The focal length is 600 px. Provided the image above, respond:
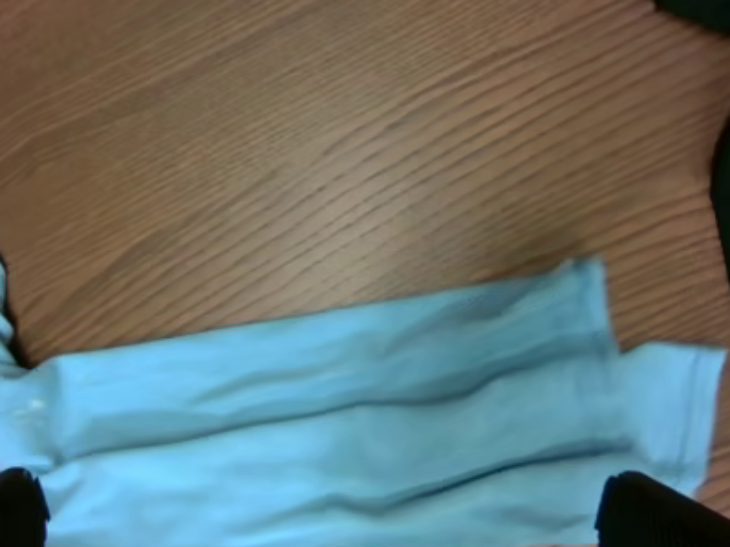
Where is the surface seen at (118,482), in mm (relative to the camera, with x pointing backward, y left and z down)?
(-390, 169, 143)

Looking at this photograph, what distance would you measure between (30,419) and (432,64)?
0.359 m

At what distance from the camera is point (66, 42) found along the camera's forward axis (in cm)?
40.6

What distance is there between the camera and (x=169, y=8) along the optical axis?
0.400 m

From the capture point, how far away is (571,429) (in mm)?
386

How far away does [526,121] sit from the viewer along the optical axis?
38.7cm

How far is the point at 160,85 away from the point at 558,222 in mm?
282

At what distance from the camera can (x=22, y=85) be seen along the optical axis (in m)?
0.409

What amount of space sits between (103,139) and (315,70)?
0.157 meters

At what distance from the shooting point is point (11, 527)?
8.1 centimetres

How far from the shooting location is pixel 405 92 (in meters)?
0.391

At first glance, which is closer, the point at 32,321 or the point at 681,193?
the point at 681,193

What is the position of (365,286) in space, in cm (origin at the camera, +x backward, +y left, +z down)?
(-39.6, 0.1, 0.9)

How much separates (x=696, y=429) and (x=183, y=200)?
1.194 feet

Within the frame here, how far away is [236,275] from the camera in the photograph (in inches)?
15.81

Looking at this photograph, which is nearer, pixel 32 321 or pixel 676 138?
pixel 676 138

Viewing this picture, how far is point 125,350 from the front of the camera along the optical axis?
0.404 meters

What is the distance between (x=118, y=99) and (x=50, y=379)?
0.658 feet

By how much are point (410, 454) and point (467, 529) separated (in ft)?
0.199

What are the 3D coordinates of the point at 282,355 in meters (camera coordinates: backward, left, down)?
(-0.399, 0.056, 0.056)
